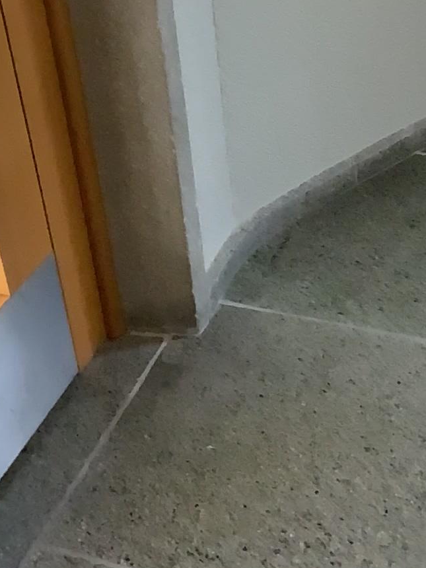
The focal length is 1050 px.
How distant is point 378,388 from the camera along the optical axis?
2.08m

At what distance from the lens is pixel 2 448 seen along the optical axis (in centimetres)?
199

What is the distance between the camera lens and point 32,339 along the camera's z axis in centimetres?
199

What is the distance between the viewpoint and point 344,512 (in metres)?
1.85

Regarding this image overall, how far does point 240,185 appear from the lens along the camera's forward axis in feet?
7.89

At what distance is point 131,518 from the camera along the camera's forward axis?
188 centimetres

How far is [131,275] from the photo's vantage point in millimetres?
2184

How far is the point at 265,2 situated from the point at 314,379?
31.7 inches

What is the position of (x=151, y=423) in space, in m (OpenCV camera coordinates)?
(-0.12, 0.27, 2.07)

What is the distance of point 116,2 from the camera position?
182cm

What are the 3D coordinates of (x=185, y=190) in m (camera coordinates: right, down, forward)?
(-0.05, -0.18, 2.06)

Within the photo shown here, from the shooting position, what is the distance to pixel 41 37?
1.84 meters

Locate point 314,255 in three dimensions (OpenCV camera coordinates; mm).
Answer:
(235, -67, 2438)
